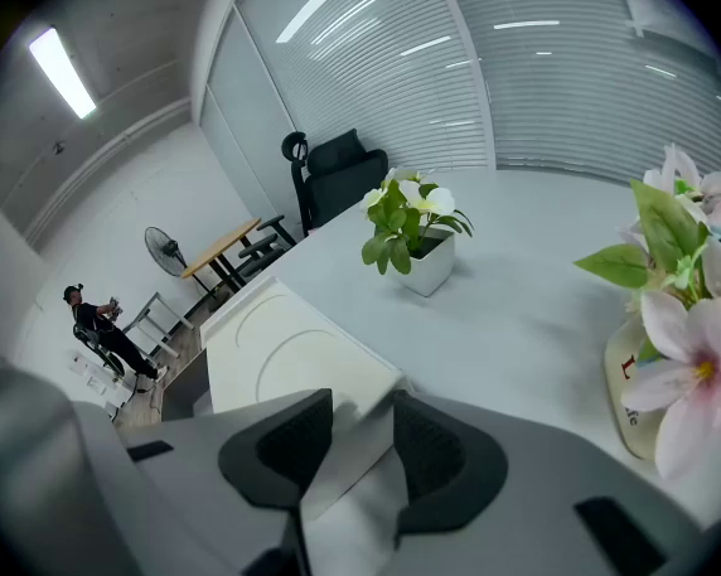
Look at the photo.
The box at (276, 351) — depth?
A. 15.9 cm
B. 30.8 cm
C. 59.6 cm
A

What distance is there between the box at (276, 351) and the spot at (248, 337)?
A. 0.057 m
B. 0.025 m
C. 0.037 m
A

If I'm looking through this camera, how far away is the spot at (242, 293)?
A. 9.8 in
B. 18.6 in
B

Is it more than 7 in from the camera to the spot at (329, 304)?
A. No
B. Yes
B

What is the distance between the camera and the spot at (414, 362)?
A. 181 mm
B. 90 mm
A

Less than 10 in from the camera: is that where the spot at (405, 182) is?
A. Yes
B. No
A

